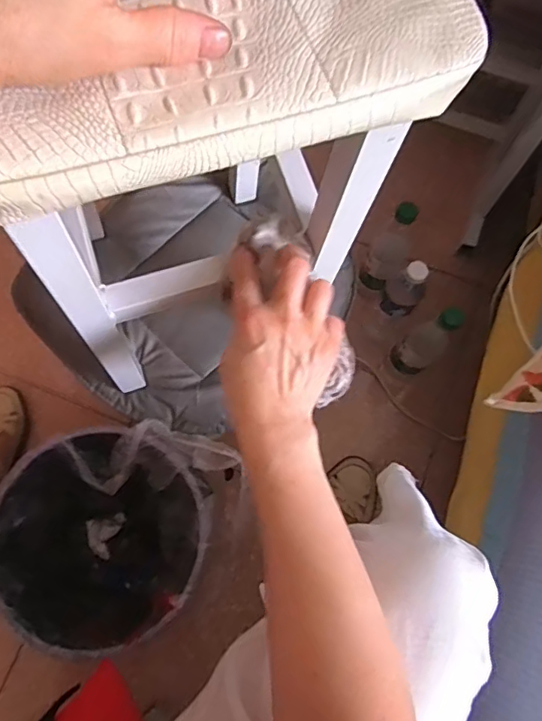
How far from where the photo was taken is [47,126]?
0.234m

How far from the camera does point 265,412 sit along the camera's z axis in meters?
0.378

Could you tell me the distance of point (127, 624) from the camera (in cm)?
65.6

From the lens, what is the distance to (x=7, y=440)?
2.795 feet

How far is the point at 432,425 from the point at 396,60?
77.9cm

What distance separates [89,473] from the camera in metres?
0.634

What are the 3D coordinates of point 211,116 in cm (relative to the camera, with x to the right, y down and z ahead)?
(-2.8, -11.2, 24.7)

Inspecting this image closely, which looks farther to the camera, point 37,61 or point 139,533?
point 139,533

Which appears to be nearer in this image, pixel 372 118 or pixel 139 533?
pixel 372 118

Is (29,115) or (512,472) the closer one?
(29,115)

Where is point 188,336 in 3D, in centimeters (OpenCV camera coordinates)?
(-10.2, -2.9, 66.0)

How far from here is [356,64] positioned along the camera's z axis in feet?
0.856

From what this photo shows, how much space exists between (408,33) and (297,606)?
12.67 inches

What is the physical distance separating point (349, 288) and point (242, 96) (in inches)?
18.95

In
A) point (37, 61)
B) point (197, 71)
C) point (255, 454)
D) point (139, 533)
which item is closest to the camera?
point (37, 61)

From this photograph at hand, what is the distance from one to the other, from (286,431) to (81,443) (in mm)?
380

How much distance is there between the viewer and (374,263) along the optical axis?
0.964m

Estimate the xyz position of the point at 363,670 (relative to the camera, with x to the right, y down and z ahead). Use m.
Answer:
(0.052, 0.176, 0.303)

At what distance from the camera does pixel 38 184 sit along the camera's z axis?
23.2 cm

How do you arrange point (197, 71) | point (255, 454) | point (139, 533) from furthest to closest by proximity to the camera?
point (139, 533) > point (255, 454) > point (197, 71)

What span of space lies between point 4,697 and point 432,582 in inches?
28.98

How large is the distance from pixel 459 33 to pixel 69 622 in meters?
0.704

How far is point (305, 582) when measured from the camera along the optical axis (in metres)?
0.331
